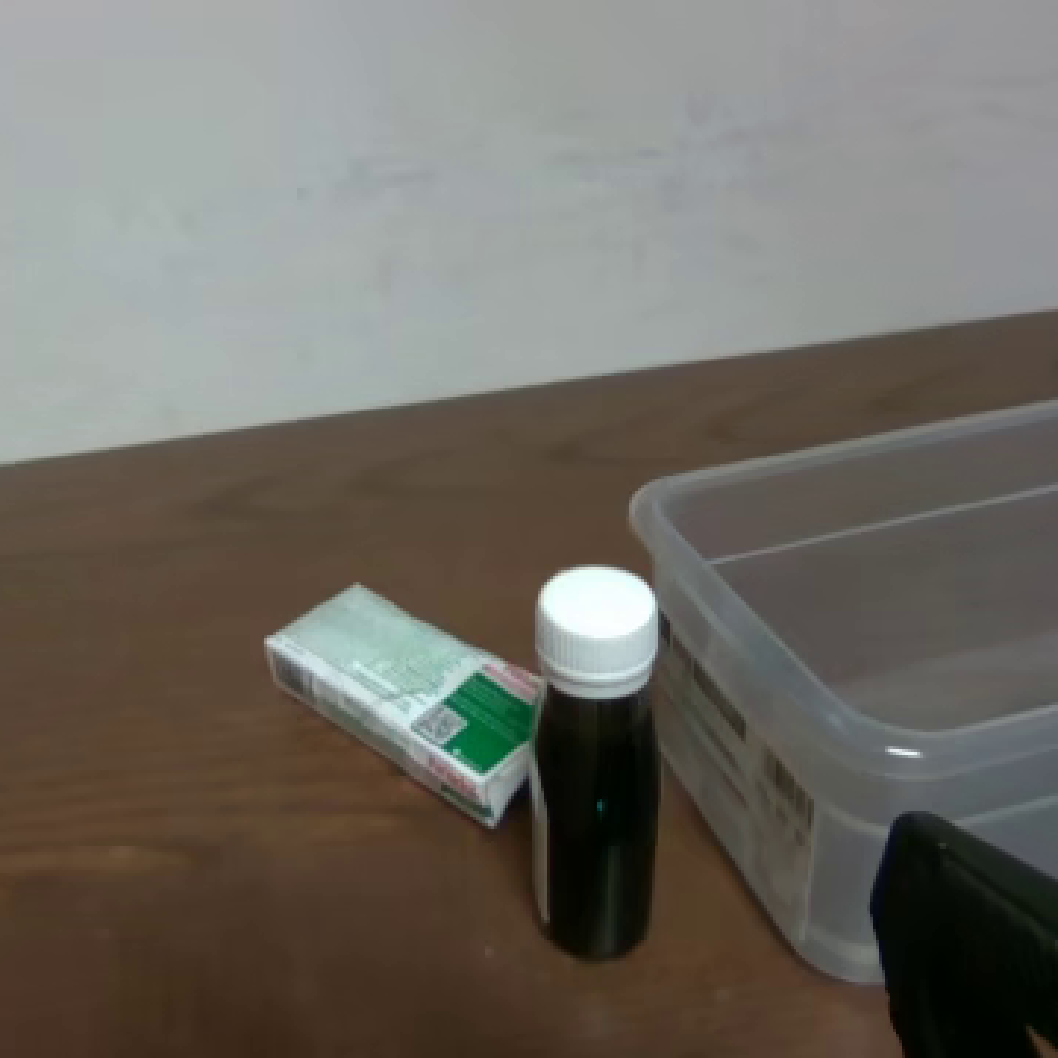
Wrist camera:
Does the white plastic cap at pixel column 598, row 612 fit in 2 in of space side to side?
Yep
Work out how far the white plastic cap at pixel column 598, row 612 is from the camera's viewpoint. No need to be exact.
The depth of the white plastic cap at pixel column 598, row 612 is 9 in.
